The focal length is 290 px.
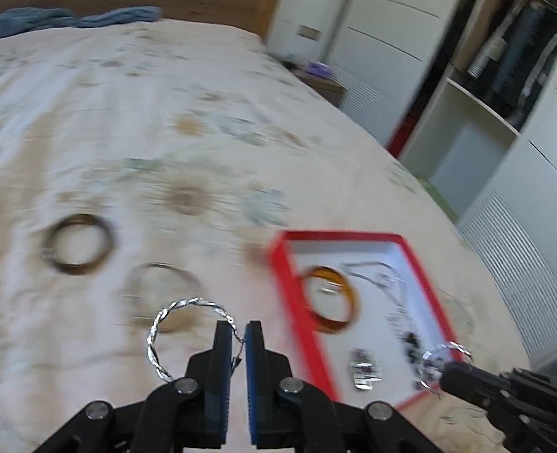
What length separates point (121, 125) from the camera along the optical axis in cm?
41.2

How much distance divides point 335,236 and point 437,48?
4.767 ft

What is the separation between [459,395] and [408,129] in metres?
1.646

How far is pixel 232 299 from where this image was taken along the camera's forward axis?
0.269m

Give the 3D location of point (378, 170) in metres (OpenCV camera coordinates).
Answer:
(0.209, -0.118, 0.572)

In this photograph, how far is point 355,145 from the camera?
0.646 m

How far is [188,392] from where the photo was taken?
6.9 cm

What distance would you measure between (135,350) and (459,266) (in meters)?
0.508

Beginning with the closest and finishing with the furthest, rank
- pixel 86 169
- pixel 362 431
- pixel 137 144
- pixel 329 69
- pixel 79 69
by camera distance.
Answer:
pixel 362 431 < pixel 86 169 < pixel 137 144 < pixel 79 69 < pixel 329 69

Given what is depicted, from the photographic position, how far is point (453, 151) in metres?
1.642

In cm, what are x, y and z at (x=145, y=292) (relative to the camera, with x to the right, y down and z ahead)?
(-12.0, 5.9, 23.7)

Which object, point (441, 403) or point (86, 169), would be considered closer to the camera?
point (441, 403)

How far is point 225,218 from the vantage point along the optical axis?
1.095 ft

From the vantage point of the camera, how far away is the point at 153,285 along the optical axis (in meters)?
0.245

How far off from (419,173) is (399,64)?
71.2cm

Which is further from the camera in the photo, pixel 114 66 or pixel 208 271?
pixel 114 66

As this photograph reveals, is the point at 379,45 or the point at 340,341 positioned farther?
the point at 379,45

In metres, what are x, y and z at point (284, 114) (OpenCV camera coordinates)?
(0.019, -0.265, 0.650)

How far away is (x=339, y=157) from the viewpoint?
21.88 inches

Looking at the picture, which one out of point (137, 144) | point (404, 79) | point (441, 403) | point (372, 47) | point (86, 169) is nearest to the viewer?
point (441, 403)

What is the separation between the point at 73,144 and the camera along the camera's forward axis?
0.342 meters

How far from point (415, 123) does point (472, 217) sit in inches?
25.18

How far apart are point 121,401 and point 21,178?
0.979ft
